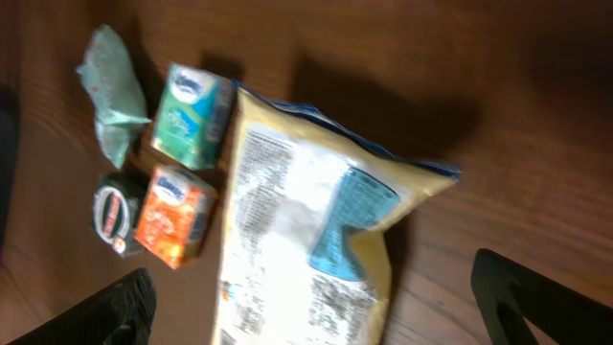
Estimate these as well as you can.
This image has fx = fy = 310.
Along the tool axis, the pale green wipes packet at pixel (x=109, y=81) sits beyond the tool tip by 20.9 cm.
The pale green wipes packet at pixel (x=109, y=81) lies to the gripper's left.
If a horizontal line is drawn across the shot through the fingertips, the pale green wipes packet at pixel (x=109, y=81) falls above it.
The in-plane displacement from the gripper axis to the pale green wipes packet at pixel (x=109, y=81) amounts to 17.4 cm to the left and 3.0 cm up.
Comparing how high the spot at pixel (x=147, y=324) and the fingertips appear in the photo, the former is lower.
